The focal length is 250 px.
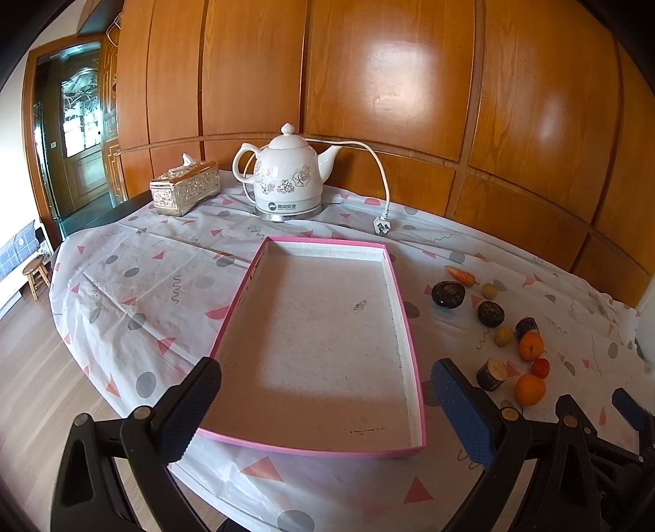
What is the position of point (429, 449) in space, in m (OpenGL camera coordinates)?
(0.093, -0.146, -0.176)

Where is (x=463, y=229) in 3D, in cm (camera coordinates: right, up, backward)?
(30.8, 12.5, -49.4)

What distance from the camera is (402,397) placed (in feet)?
0.708

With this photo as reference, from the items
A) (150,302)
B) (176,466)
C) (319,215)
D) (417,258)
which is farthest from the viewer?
(319,215)

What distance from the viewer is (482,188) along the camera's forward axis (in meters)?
0.442

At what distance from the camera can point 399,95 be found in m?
0.400

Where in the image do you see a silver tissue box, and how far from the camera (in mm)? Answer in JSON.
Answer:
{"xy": [184, 190], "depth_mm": 510}

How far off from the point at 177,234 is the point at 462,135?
628 millimetres

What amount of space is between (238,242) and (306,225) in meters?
0.131

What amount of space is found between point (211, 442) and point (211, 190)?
61.3cm

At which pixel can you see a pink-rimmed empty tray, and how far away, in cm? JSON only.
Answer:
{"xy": [321, 348], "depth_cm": 25.9}

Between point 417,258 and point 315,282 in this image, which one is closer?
point 315,282

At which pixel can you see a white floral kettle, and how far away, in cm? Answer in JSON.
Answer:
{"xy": [287, 176], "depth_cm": 44.4}

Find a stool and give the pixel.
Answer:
[36,274]

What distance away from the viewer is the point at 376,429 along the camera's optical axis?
7.53 inches

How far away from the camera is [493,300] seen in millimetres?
348

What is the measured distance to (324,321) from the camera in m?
0.289

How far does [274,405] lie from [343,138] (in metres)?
0.550

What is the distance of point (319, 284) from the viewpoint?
13.43 inches

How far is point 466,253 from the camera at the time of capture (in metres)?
0.450

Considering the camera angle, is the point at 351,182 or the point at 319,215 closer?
the point at 319,215
